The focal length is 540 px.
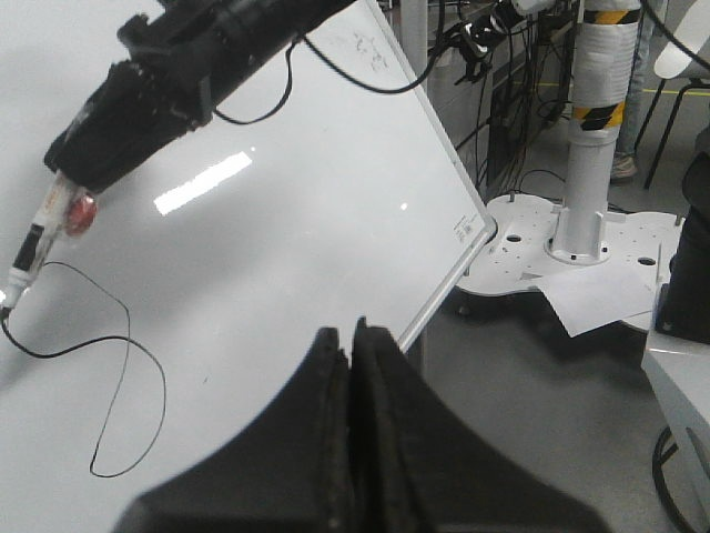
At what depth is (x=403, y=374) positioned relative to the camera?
0.331 feet

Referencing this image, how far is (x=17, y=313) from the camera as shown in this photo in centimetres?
36.9

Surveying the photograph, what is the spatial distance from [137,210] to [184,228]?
4.2cm

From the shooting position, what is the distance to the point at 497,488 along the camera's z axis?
0.208ft

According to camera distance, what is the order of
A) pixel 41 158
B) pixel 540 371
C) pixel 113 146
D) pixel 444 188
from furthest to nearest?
pixel 540 371 → pixel 444 188 → pixel 41 158 → pixel 113 146

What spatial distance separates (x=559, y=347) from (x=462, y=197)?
1.19 m

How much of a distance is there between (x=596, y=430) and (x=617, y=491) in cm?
18.6

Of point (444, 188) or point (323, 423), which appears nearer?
point (323, 423)

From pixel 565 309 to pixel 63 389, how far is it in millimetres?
1633

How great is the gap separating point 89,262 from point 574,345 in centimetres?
168.5

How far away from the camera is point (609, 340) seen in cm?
180.1

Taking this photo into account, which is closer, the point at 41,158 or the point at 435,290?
the point at 41,158

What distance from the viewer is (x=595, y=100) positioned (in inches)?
63.48

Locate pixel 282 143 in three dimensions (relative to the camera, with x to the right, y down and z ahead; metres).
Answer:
(-0.077, -0.103, 0.571)

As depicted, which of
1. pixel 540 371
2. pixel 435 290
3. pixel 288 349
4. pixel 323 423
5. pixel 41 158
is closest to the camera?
pixel 323 423

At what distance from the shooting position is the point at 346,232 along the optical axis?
0.60 m

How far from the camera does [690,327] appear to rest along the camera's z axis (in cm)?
49.9

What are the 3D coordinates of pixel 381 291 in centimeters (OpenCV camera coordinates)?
(2.9, 5.6, 61.8)

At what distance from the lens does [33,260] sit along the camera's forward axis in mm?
333

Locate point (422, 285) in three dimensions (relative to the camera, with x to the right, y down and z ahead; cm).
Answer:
(8.2, 5.4, 67.0)

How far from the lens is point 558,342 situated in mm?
1804

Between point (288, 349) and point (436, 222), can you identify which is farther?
point (436, 222)

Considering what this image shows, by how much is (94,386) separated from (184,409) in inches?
2.82
